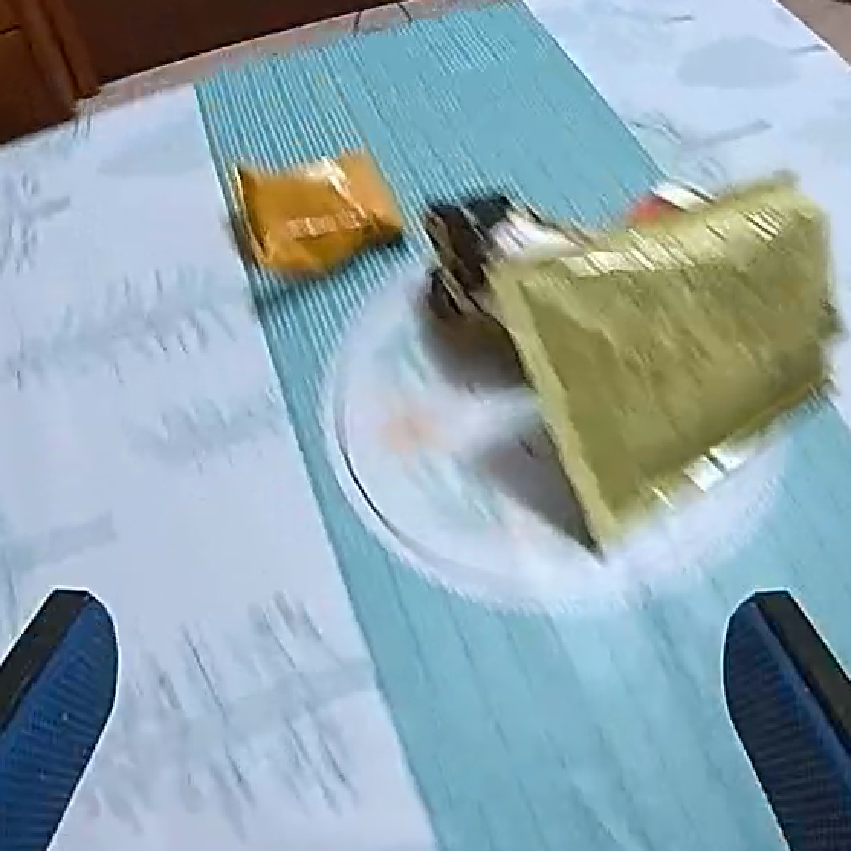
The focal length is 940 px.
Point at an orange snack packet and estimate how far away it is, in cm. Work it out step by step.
Position in the image: (313, 217)
Edges: (238, 225), (398, 207)
Span in the image = sqrt((398 - 238)**2 + (225 - 207)**2) = 161 px
True span ~ 7.7 cm
Distance from the camera = focal length * true span / span in the image = 940 * 7.7 / 161 = 45.0 cm
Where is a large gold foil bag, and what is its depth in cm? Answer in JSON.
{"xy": [680, 341], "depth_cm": 34.7}
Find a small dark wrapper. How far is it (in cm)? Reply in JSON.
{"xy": [469, 234], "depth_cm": 38.9}
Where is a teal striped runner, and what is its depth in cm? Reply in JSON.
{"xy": [566, 793], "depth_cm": 29.0}
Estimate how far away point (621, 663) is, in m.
0.317
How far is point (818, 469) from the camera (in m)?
0.357
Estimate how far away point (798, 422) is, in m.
0.371
